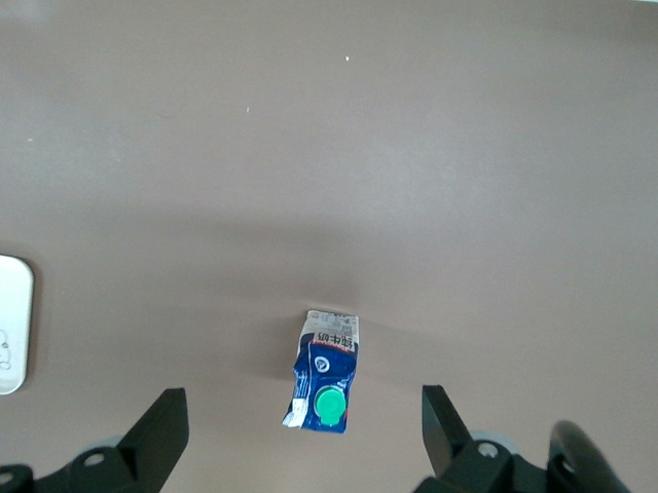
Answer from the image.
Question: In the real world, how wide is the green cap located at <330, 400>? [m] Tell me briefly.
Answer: To grasp the green cap located at <330, 400>, the gripper must open about 0.032m.

